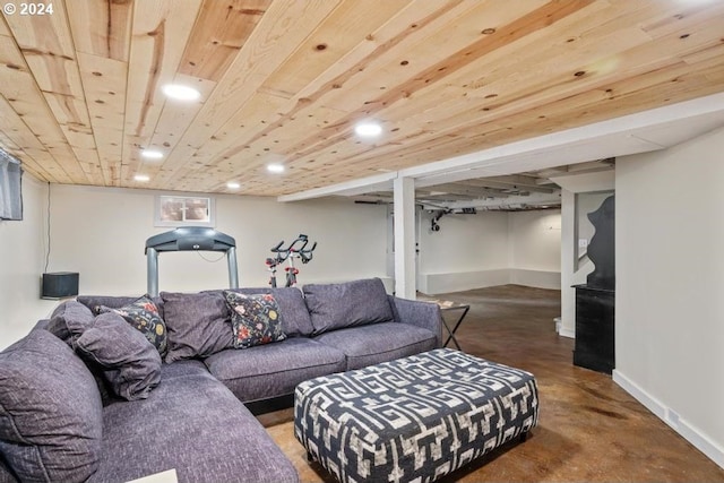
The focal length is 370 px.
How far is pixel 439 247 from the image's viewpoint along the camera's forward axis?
30.3 feet

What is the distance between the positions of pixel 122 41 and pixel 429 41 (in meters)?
1.10

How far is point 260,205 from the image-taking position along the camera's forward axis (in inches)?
266

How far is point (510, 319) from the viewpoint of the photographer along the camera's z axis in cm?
598

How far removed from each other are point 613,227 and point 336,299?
2793mm

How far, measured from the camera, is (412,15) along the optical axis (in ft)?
3.87

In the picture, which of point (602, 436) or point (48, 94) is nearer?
point (48, 94)

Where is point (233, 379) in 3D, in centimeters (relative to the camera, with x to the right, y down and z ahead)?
(-83, 89, 239)

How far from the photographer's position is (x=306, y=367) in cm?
261

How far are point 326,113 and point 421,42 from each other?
91 cm

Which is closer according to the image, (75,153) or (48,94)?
(48,94)

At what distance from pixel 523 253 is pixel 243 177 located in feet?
27.4

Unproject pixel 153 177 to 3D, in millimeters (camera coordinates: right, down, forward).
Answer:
(-2572, -795, 4582)

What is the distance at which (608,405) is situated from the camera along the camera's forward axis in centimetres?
288

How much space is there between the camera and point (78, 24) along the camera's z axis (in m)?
1.22

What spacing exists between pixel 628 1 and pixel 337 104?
1290 mm

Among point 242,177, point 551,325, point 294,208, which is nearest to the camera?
point 242,177

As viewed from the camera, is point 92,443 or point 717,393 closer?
point 92,443

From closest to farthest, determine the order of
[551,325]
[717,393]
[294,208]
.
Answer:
[717,393] → [551,325] → [294,208]

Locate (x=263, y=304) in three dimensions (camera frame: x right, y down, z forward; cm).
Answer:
(-79, 51, 298)

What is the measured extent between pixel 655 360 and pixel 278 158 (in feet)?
11.4

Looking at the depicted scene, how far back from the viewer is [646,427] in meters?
2.54

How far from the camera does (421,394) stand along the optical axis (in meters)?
2.06
